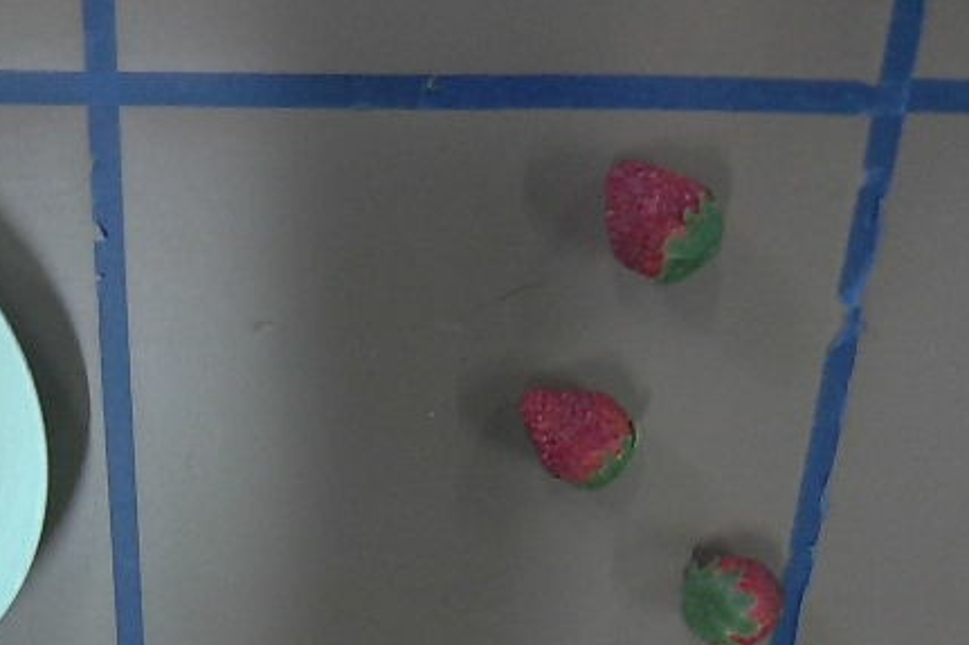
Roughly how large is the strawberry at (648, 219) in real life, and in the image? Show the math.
Real size ≈ 3.3 cm
Endpoints: (607, 206), (718, 243)
Size in the image = √((718 - 607)² + (243 - 206)²) = 117 px
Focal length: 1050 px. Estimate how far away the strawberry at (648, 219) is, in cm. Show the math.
Distance from the camera = focal length · real size / size in the image = 1050 · 3.3 / 117 = 29.6 cm
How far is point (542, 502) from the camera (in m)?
0.36
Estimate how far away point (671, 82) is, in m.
0.31
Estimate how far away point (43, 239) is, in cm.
33.4
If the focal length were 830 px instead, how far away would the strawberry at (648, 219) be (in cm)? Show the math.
Distance from the camera = focal length · real size / size in the image = 830 · 3.3 / 117 = 23.4 cm
